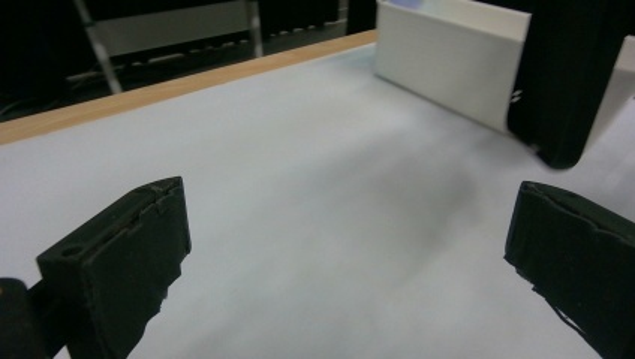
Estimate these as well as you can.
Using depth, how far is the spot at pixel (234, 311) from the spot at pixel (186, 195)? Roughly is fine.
~12 centimeters
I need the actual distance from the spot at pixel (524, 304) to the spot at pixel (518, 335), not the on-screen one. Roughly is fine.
~2 centimeters
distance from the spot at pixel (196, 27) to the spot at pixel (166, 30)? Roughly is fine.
~14 centimeters
